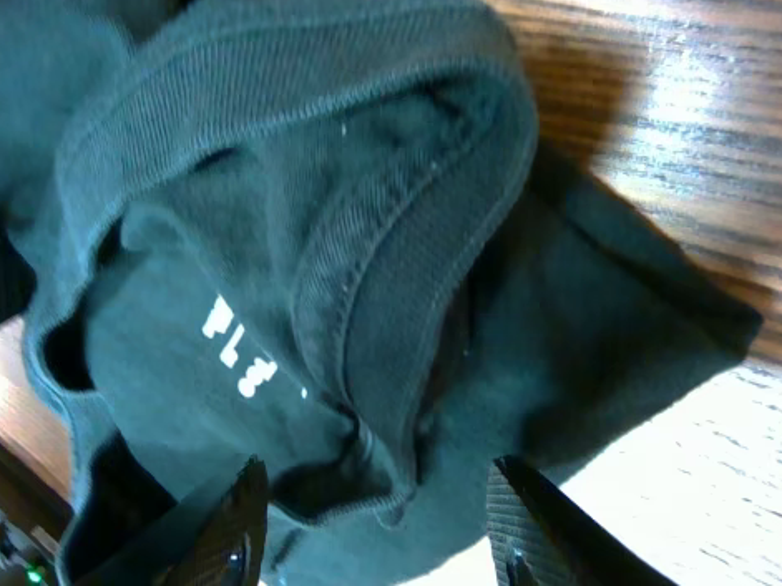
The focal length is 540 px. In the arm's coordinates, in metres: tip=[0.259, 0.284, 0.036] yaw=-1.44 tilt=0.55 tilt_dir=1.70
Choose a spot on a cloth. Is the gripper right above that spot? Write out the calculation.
Cloth: pixel (525, 329)
Going straight down, the gripper lands at: (425, 423)
Error right in the picture ~ 0.016 m
Error up in the picture ~ 0.022 m
Picture right, in the arm's axes = (cos(yaw), sin(yaw)) = (cos(-1.44), sin(-1.44)) = (0.130, -0.991)
Picture up, in the arm's axes = (-sin(yaw), cos(yaw)) = (0.991, 0.130)
Move = error right * picture right + error up * picture up = 0.016 * (0.130, -0.991) + 0.022 * (0.991, 0.130) = (0.024, -0.013) m
Target = tip + move = (0.259, 0.284) + (0.024, -0.013) = (0.283, 0.271) m
Distance to move = sqrt(0.024**2 + (-0.013)**2) = 0.027 m
Lined up (within 0.02 m)? 0.027 >= 0.02, so no
